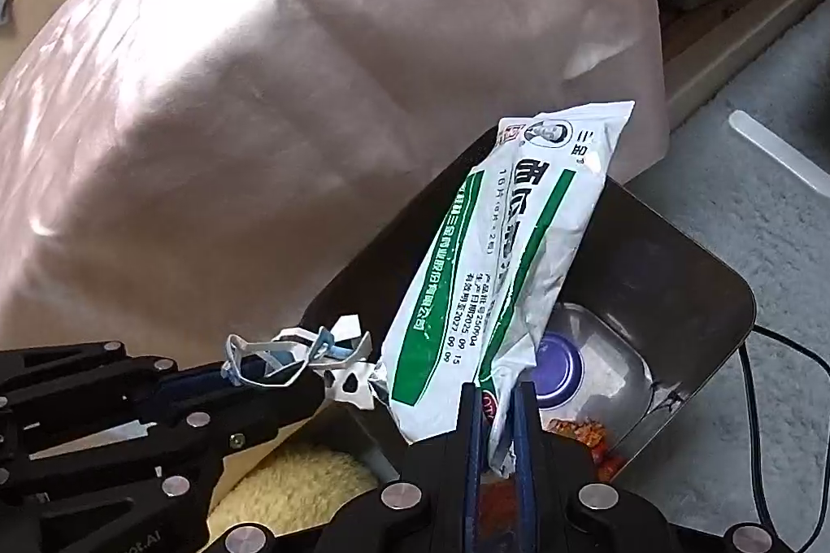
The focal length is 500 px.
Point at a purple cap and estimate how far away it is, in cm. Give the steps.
Location: (556, 376)
Opposite edges: (552, 407), (563, 335)
Size in the image = √((563 - 552)² + (407 - 335)²) = 73 px
True size ≈ 6.6 cm
Distance from the camera = focal length · true size / size in the image = 500 · 6.6 / 73 = 45.2 cm
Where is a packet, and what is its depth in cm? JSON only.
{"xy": [484, 291], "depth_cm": 14.5}
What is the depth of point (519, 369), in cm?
13.5
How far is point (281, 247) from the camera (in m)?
0.259
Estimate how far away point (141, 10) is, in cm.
22.1
